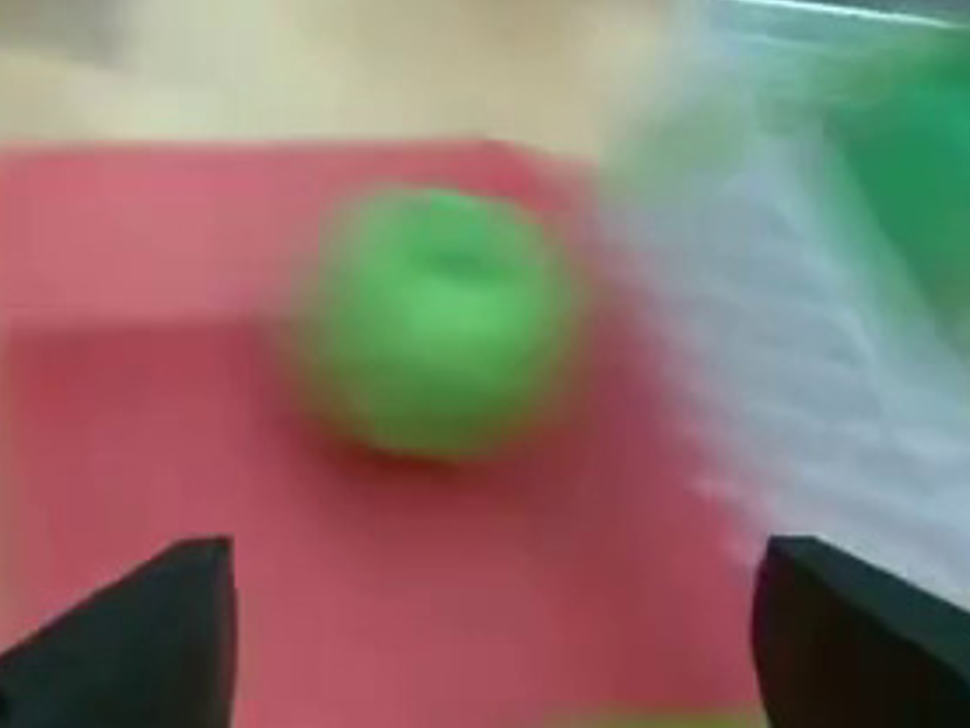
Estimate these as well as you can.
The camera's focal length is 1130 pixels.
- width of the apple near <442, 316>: 3 in
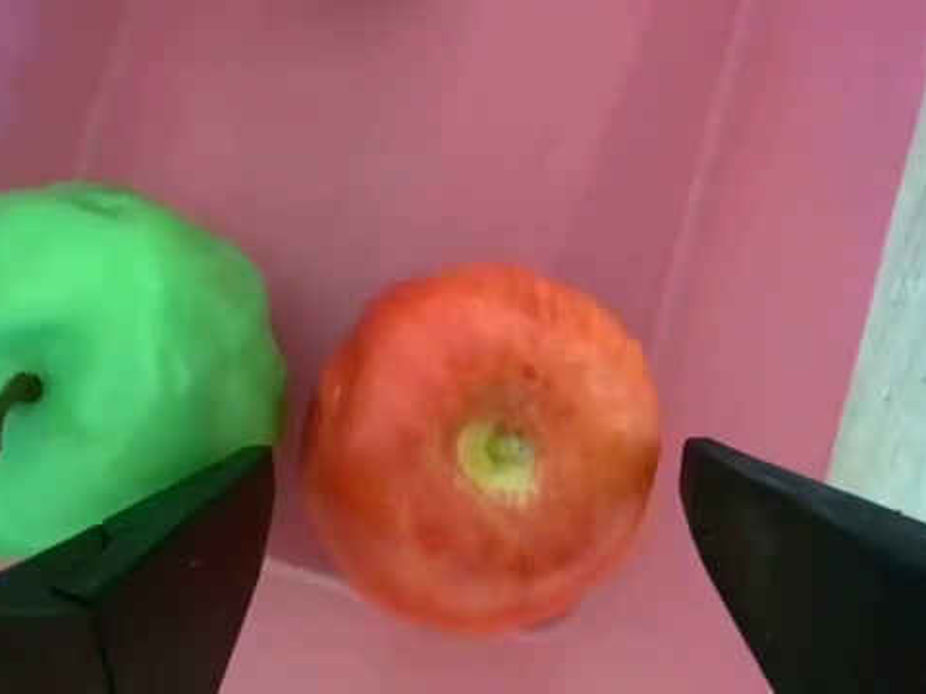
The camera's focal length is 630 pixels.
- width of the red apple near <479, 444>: 2 in
